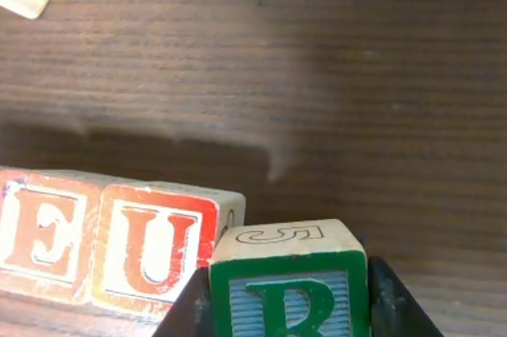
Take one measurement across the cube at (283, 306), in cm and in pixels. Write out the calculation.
Real span ≈ 2.9 cm
Edges: (213, 310), (368, 302)
Span in pixels = sqrt((368 - 213)^2 + (310 - 302)^2) = 155 px
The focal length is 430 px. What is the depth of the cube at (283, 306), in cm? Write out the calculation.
Distance from the camera = focal length * real span / span in pixels = 430 * 2.9 / 155 = 8.0 cm
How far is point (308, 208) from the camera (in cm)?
12.8
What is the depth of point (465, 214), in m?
0.122
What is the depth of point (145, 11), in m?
0.139
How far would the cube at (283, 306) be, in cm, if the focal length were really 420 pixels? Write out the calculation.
Distance from the camera = focal length * real span / span in pixels = 420 * 2.9 / 155 = 7.9 cm
